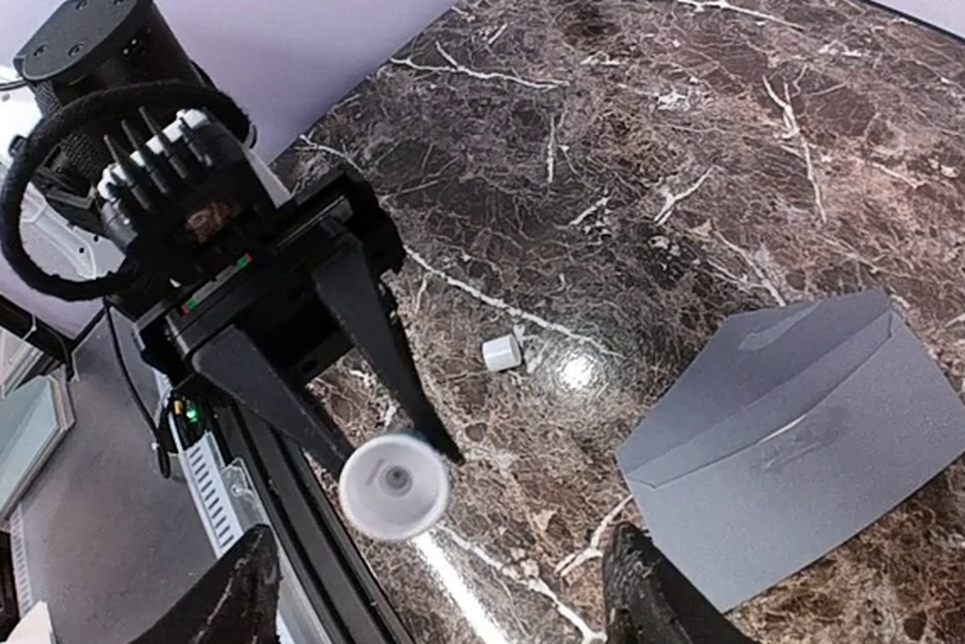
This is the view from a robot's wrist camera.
* **the small white cap located at x=501, y=353 lateral offset relative to the gripper (mm):** right 43
* **L/R of the envelope located at x=804, y=461 w.r.t. gripper:** right
* **the small white cap located at x=501, y=353 forward separation from the fingertips along the tool axis (mm):** 282
